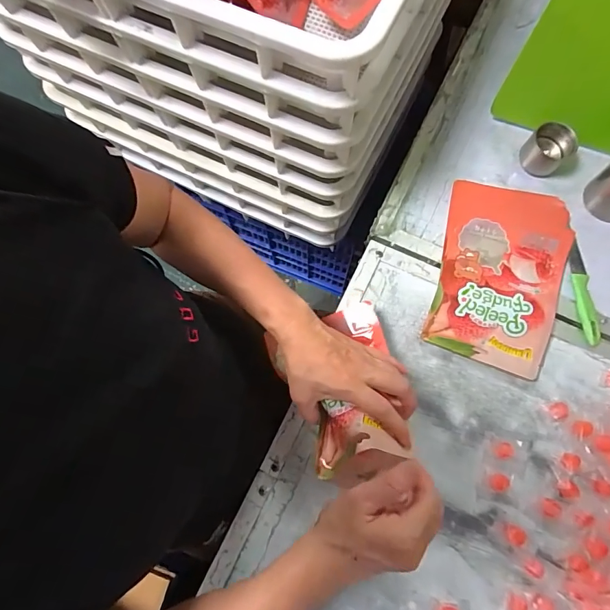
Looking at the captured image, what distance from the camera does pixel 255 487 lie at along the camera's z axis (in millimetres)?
497

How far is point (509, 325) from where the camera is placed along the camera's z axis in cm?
52.9

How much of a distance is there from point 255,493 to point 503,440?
0.321 m

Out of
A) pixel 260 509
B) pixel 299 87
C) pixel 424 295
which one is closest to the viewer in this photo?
pixel 299 87

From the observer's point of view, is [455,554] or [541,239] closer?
[455,554]

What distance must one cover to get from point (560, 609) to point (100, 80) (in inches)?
36.24

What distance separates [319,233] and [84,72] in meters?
0.450

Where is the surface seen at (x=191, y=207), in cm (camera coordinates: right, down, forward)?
(-12.5, -10.6, 43.0)

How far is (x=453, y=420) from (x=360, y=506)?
23.9cm

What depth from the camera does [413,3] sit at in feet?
1.425

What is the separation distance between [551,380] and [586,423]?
6.4 cm

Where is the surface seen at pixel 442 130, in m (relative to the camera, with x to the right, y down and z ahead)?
(0.222, -0.282, 0.635)

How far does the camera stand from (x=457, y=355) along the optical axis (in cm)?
53.8

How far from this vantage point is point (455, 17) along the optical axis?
36.52 inches

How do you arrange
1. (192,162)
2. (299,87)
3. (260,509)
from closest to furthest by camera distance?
(299,87)
(260,509)
(192,162)

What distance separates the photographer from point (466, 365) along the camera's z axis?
536mm

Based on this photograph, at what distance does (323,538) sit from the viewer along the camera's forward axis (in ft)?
1.086

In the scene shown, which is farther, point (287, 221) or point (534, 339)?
point (287, 221)

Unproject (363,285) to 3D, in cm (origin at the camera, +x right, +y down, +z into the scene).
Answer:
(8.5, -2.8, 57.1)

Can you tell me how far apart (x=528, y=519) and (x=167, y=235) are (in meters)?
0.545

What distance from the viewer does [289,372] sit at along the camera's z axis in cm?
41.1

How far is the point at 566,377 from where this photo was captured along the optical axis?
529 millimetres

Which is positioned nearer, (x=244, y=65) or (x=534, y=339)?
(x=244, y=65)
